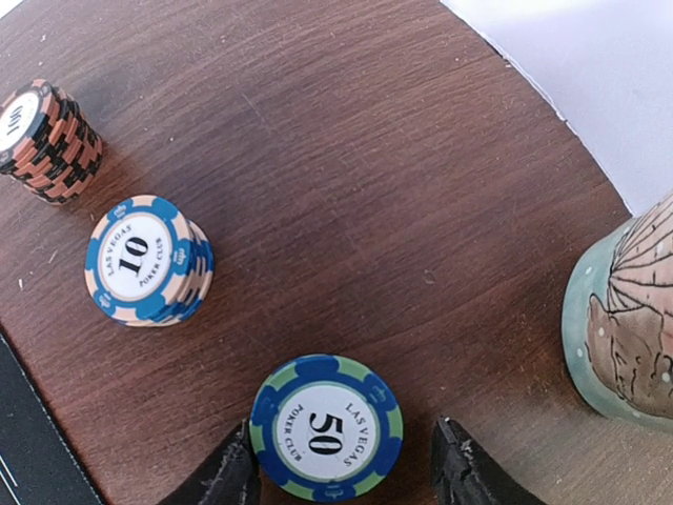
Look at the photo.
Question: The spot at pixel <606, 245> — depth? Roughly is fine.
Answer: 96 mm

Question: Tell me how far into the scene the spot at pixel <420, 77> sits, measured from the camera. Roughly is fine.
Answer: 139 mm

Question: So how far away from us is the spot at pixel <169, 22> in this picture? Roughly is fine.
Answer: 154 mm

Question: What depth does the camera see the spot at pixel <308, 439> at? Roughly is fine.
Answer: 82 mm

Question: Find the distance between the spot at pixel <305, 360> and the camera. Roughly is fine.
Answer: 89 mm

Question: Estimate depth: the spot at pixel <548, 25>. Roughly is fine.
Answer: 162 mm

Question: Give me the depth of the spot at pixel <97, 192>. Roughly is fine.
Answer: 124 mm

